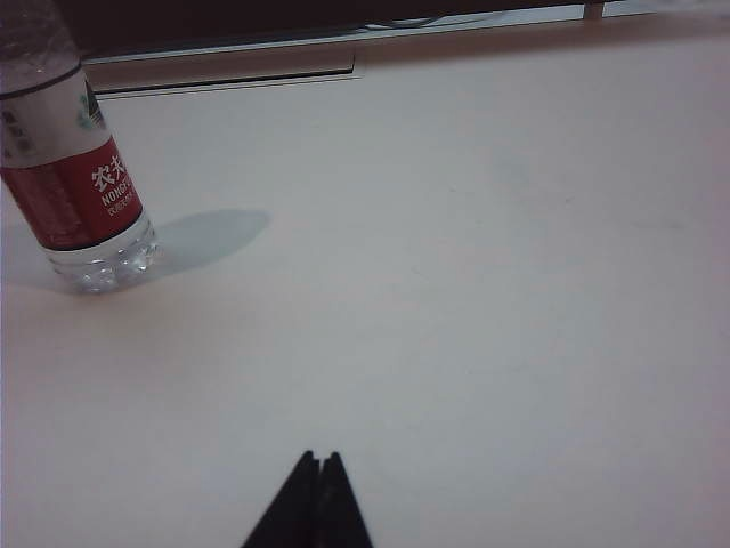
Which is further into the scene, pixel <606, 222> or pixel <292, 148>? Pixel <292, 148>
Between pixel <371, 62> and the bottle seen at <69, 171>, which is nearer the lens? The bottle seen at <69, 171>
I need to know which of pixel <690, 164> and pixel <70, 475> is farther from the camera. Pixel <690, 164>
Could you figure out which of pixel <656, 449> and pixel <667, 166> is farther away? Pixel <667, 166>
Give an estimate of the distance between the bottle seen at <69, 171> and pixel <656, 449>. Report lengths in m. ~0.311 metres
